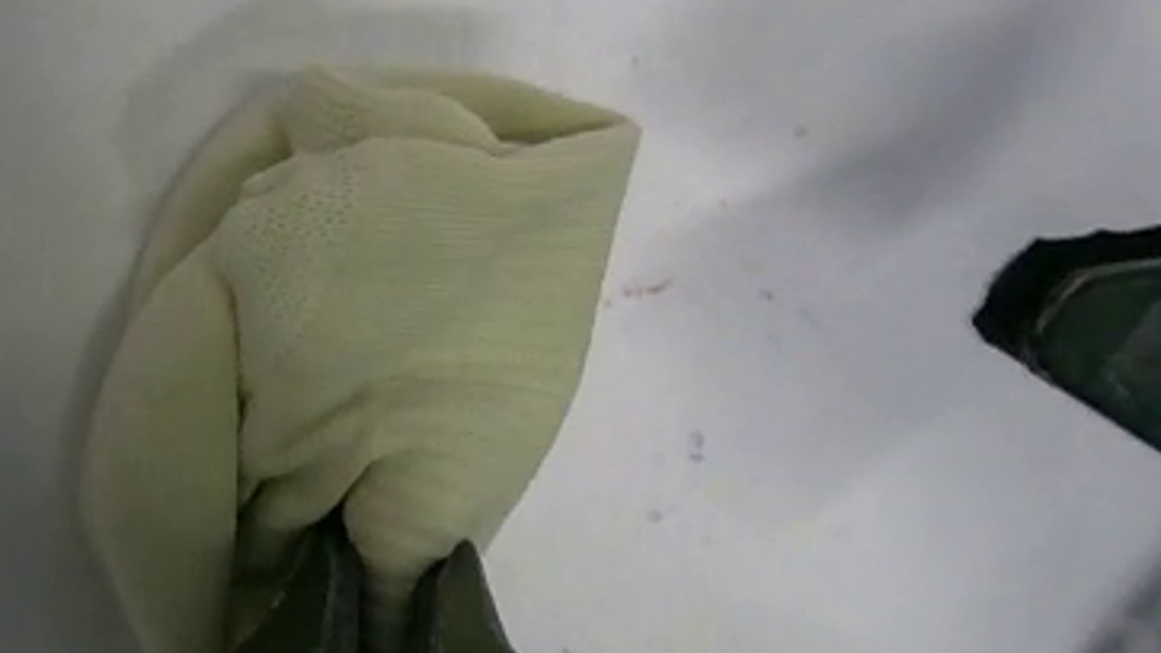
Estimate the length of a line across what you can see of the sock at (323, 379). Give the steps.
Actual span ≈ 5.0 cm
Endpoints: (125, 319), (548, 447)
Span in the image = sqrt((548 - 125)^2 + (447 - 319)^2) = 442 px
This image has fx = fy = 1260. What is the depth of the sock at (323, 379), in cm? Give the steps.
Depth = focal length * actual span / span in the image = 1260 * 5.0 / 442 = 14.3 cm
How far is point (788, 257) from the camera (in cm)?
24.8
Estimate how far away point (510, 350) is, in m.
0.141
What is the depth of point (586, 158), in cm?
14.2
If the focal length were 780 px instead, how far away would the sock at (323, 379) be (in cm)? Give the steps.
Depth = focal length * actual span / span in the image = 780 * 5.0 / 442 = 8.8 cm
